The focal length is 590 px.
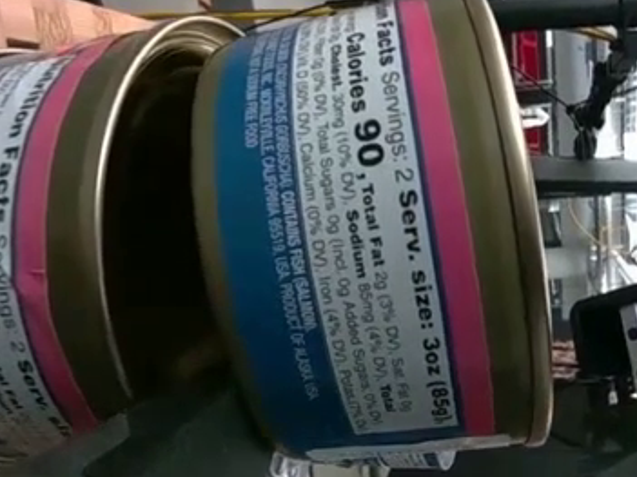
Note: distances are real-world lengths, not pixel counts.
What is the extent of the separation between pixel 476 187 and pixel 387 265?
0.051ft

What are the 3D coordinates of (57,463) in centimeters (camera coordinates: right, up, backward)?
(-2.7, -2.4, -6.6)

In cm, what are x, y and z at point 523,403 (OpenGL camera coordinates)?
(3.0, -2.4, -8.2)

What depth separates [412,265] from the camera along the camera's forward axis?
0.077 m

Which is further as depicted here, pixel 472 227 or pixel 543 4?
pixel 543 4

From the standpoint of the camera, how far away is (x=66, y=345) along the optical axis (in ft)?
0.287

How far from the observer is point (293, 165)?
0.266 feet

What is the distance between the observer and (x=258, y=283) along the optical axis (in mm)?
81

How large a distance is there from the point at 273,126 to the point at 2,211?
0.040m

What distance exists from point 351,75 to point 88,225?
0.041 m

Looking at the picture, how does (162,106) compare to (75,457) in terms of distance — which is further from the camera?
(162,106)

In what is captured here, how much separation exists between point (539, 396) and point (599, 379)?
0.223 meters

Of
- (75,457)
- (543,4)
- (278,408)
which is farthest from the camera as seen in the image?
(543,4)

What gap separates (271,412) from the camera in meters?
0.088

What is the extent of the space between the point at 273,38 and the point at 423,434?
0.066 m

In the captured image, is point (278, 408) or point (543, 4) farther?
point (543, 4)

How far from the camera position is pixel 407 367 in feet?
0.268

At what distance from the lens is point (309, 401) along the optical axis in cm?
8.6

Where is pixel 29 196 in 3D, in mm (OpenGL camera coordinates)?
(-39, 6, -88)

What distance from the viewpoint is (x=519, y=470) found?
363.9 centimetres

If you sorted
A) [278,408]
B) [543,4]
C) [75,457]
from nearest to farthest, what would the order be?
[75,457]
[278,408]
[543,4]

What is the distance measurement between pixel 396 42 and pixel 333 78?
0.034 ft

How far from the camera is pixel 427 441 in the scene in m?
0.090
